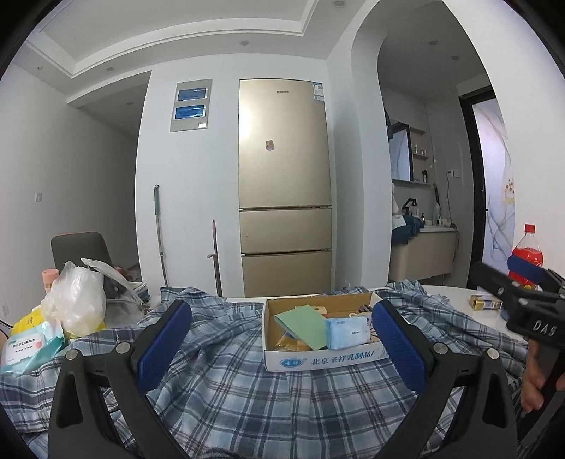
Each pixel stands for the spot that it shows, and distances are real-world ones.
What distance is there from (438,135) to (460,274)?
1.486 metres

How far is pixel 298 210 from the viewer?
119.9 centimetres

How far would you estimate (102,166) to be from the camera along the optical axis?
7.388 ft

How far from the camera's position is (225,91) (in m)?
1.497

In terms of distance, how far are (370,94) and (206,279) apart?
1933 millimetres

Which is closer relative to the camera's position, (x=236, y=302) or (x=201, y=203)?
(x=236, y=302)

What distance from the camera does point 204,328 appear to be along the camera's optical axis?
35.2 centimetres

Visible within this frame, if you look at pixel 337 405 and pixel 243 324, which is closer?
pixel 337 405

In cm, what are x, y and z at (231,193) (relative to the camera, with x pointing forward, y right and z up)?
(162.5, -39.3, 34.9)

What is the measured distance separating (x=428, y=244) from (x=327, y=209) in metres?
0.922

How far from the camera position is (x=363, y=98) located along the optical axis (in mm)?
1243

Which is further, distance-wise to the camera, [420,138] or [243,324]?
[420,138]

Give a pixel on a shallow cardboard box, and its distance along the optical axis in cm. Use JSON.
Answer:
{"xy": [320, 357], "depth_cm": 26.1}

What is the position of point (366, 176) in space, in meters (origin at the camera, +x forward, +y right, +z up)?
(1.318, 0.552, 0.409)

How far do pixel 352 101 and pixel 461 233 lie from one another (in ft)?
5.144

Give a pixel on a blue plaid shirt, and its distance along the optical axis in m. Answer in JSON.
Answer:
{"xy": [247, 392], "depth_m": 0.224}

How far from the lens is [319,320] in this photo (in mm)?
324

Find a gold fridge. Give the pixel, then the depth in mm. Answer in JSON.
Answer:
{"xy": [284, 187], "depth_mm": 1174}

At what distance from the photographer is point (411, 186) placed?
1833 mm

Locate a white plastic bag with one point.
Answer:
(76, 300)

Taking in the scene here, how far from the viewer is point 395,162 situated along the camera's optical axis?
1907 mm
